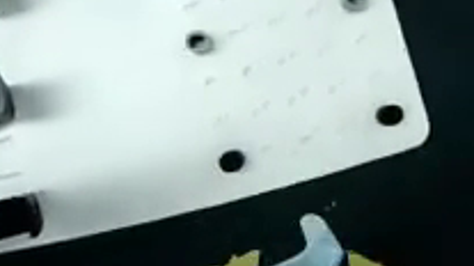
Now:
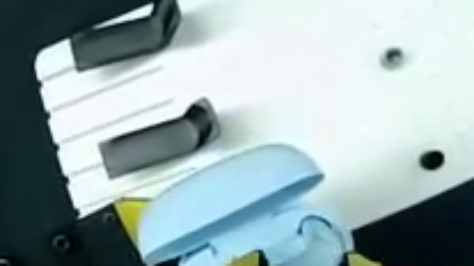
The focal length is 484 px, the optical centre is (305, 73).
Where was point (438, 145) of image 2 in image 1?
[241, 146]
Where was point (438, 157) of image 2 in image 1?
[239, 159]
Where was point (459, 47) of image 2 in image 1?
[284, 36]
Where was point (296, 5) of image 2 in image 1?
out of view
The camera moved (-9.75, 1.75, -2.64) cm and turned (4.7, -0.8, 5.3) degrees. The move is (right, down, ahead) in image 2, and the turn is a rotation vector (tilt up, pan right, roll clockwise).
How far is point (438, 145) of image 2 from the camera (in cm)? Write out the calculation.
Match in image 1: (241, 146)
Lens distortion: small
Corrected for the turn = (241, 146) rotated by (-4.7, 0.8, -5.3) degrees = (256, 192)
Parallax in x = 256 − 438 = -182 px
Pixels from centre = 256 − 305 = -49 px
Depth = (focal length × move right − pixels from centre × move ahead) ÷ parallax = (484 × (-9.75) − (-49) × (-2.64)) ÷ (-182) = (-4719 − 129.36) ÷ (-182) = -4848.36 ÷ (-182) = 26.6 cm
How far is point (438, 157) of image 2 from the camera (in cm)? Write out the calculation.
Match in image 1: (239, 159)
Lens distortion: small
Corrected for the turn = (239, 159) rotated by (-4.7, 0.8, -5.3) degrees = (255, 206)
Parallax in x = 255 − 438 = -183 px
Pixels from centre = 255 − 305 = -50 px
Depth = (focal length × move right − pixels from centre × move ahead) ÷ parallax = (484 × (-9.75) − (-50) × (-2.64)) ÷ (-183) = (-4719 − 132) ÷ (-183) = -4851 ÷ (-183) = 26.5 cm
